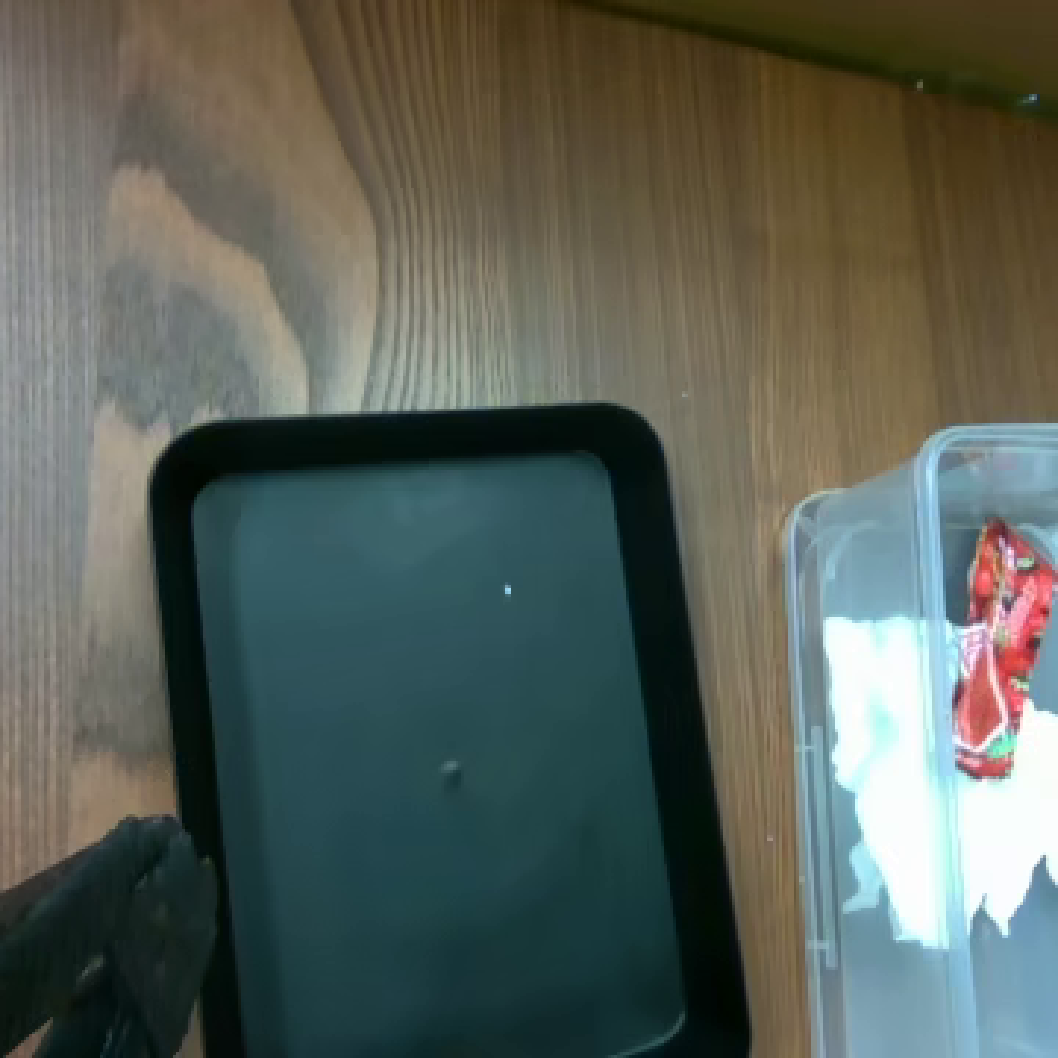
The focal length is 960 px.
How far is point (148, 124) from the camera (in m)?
0.367
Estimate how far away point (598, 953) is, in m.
0.382
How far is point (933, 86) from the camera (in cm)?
52.2
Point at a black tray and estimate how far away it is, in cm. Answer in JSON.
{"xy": [445, 753], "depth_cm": 37.2}
